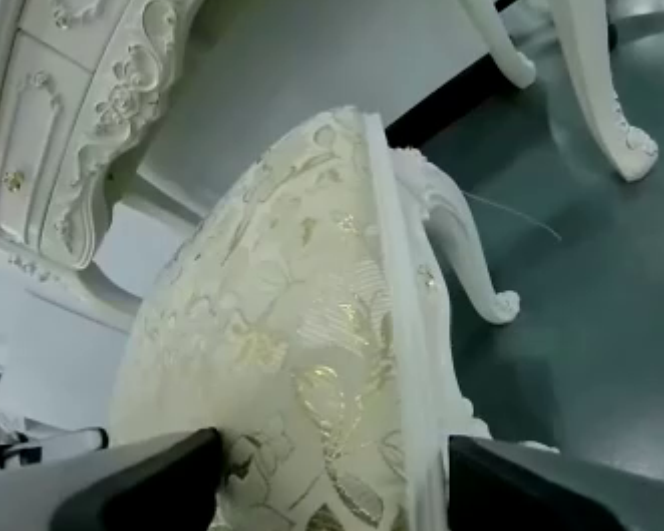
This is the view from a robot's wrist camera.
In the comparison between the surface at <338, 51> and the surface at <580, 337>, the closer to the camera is the surface at <580, 337>.
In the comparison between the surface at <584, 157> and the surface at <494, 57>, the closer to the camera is the surface at <584, 157>.
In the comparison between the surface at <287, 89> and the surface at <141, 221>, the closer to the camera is the surface at <287, 89>.
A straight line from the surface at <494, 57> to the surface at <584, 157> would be thirty-three centimetres long.
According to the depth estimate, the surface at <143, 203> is seventy-seven centimetres from the camera.
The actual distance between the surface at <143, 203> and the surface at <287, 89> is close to fifty centimetres.
